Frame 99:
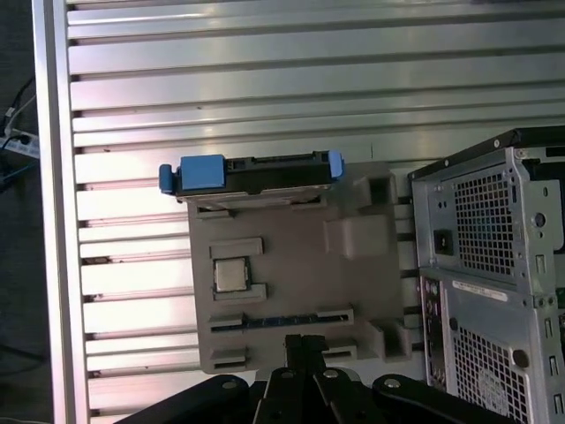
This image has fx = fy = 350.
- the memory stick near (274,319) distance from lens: 0.36 metres.
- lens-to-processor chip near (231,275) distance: 0.36 metres.
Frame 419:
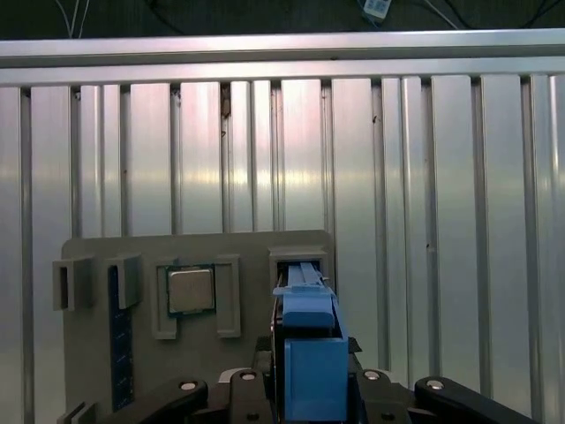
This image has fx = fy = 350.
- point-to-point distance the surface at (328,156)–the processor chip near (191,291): 0.15 metres.
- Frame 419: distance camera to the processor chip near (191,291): 0.26 metres.
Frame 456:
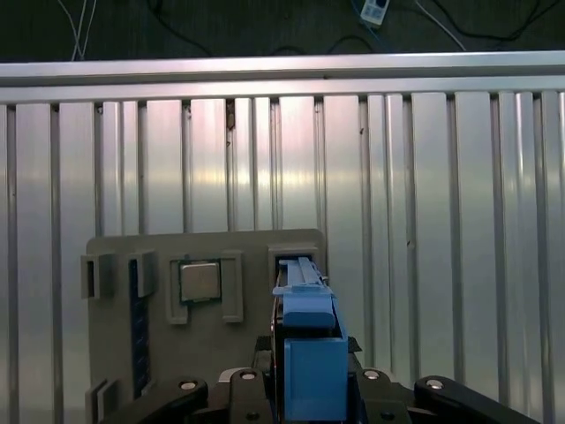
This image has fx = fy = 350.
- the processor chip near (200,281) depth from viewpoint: 0.29 metres.
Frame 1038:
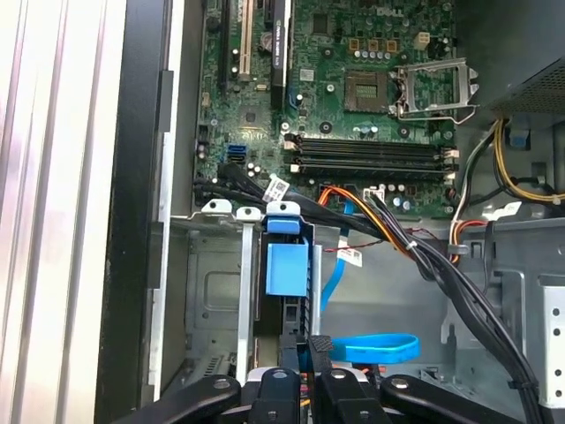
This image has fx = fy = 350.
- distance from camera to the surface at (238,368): 0.18 metres.
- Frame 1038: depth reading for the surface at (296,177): 0.33 metres.
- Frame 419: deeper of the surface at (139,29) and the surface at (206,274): The surface at (139,29).
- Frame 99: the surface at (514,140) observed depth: 0.21 metres.
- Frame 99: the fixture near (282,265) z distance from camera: 0.37 metres.
